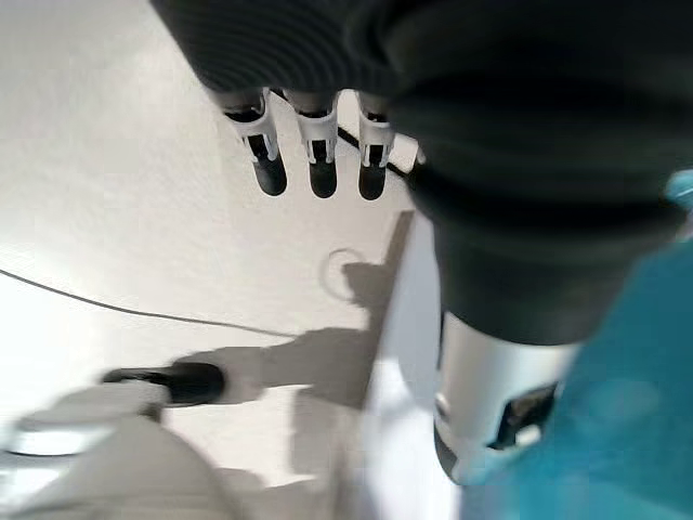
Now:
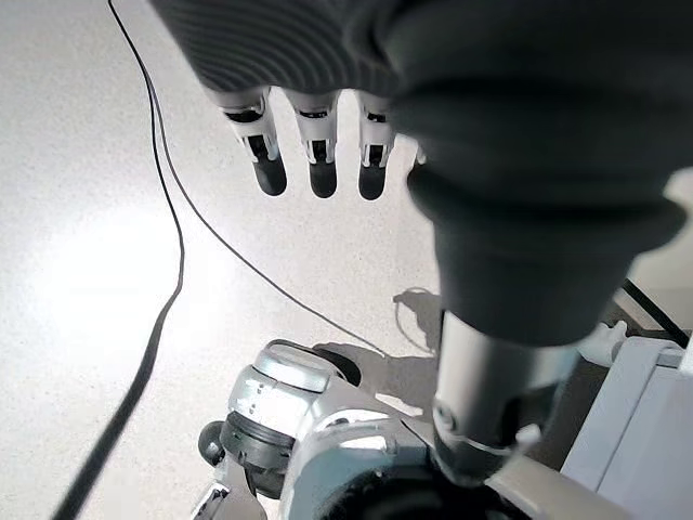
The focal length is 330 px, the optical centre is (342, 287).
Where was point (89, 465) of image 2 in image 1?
out of view
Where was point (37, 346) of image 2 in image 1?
out of view
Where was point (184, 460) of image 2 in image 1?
out of view
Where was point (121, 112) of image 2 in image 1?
out of view
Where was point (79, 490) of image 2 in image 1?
out of view
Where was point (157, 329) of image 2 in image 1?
out of view
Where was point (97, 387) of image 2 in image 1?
out of view
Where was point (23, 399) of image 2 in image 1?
out of view
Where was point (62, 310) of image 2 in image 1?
out of view
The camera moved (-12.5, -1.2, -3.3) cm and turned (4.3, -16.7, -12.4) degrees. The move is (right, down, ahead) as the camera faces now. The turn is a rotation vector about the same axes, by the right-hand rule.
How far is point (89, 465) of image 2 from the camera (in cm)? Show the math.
Match in image 1: out of view, so can't triangulate
Estimated depth ≈ 55.1 cm
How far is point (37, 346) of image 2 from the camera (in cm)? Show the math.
Match in image 1: out of view, so can't triangulate
Estimated depth ≈ 55.0 cm
